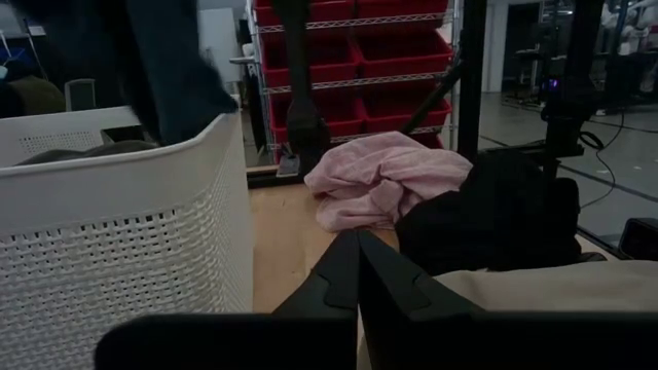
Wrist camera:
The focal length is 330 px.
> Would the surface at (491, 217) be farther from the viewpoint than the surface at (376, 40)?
no
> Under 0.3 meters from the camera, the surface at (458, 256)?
no
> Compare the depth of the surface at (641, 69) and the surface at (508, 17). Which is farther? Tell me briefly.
The surface at (508, 17) is the more distant one.
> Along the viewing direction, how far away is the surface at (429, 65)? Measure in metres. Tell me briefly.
2.01 meters or so.
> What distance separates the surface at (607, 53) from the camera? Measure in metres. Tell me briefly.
It's 4.03 meters away.
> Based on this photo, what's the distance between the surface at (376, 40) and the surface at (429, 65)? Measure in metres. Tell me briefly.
0.38 meters
